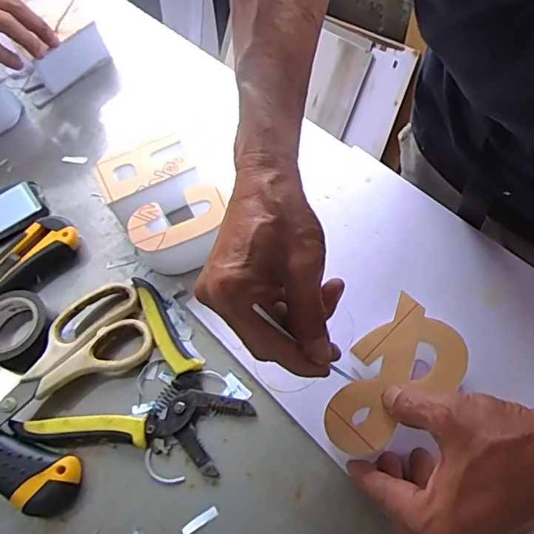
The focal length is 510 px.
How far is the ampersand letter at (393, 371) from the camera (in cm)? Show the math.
Opposite edges: (445, 322), (334, 445)
Real size ≈ 11.2 cm
Size in the image = √((445 - 334)² + (445 - 322)²) = 166 px
Distance = focal length × real size / size in the image = 510 × 11.2 / 166 = 34.4 cm
